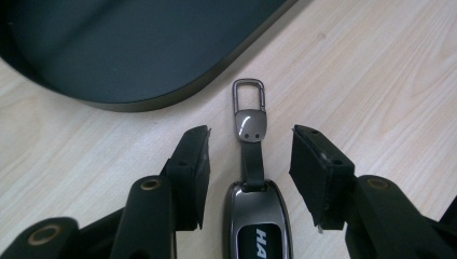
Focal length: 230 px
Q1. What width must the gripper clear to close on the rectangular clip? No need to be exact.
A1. 21 mm

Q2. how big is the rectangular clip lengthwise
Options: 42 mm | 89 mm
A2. 42 mm

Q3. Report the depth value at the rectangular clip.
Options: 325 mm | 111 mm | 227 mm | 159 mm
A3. 159 mm

